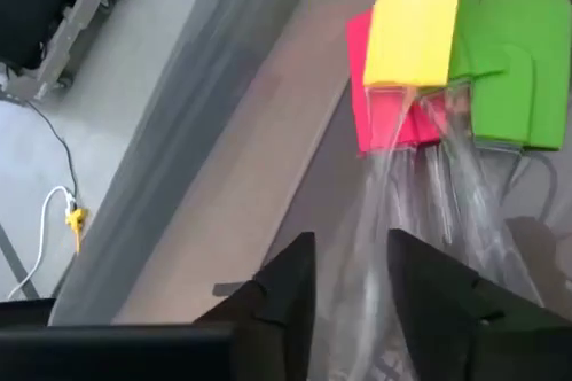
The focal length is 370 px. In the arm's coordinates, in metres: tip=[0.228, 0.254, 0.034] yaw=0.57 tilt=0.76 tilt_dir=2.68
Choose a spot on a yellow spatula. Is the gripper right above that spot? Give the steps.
Yellow spatula: pixel (413, 25)
Where the gripper would land: (379, 252)
Offset right in the image ≈ 0.024 m
Offset up in the image ≈ 0.067 m
Image right, in the arm's axes = (cos(yaw), sin(yaw)) = (cos(0.57), sin(0.57)) = (0.842, 0.540)
Image up, in the arm's axes = (-sin(yaw), cos(yaw)) = (-0.540, 0.842)
Move = offset right * image right + offset up * image up = 0.024 * (0.842, 0.540) + 0.067 * (-0.540, 0.842) = (-0.016, 0.069) m
New position = tip + move = (0.228, 0.254) + (-0.016, 0.069) = (0.212, 0.323) m
Distance to move = sqrt((-0.016)^2 + 0.069^2) = 0.071 m
Lined up (within 0.02 m)? 0.071 >= 0.02, so no
